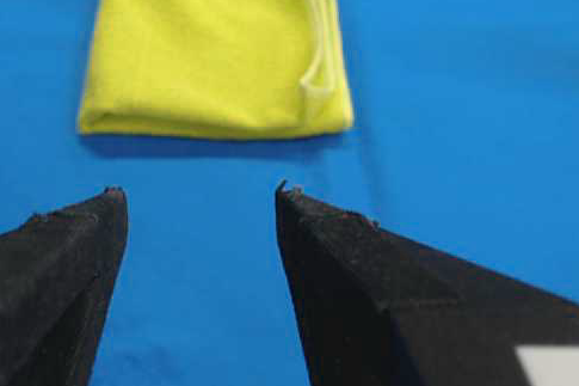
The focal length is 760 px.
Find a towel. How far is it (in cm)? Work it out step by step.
Pixel: (211, 48)
Edge pixels: (91, 43), (341, 50)
Apparent size = sqrt((341 - 91)**2 + (50 - 43)**2) = 250 px
Real size ~ 14.5 cm
Distance from the camera = focal length * real size / apparent size = 760 * 14.5 / 250 = 44.1 cm
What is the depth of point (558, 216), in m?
0.376
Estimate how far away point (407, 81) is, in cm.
44.6
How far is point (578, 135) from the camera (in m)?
0.416
